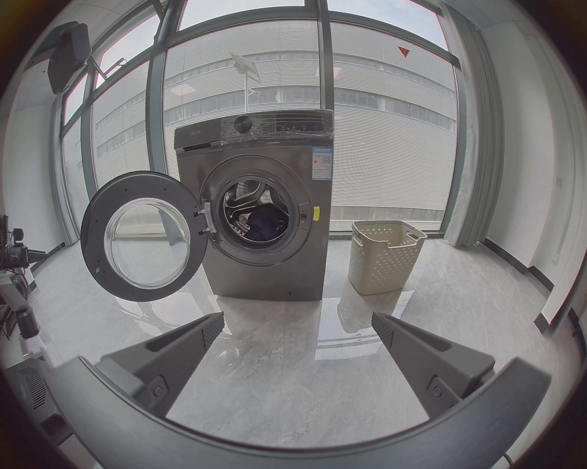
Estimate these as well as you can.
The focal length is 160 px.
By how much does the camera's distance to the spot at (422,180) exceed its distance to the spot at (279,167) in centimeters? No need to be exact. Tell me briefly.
It's 70 centimeters farther away.
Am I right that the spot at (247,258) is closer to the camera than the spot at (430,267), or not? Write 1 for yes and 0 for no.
1
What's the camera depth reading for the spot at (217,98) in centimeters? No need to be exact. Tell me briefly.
Maybe 97 centimeters.
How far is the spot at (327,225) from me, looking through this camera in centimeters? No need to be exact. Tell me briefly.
The spot at (327,225) sits about 59 centimeters away.
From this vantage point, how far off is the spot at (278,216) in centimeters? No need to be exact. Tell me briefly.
I'd estimate 68 centimeters.
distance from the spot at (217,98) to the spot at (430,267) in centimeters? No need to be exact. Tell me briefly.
216 centimeters
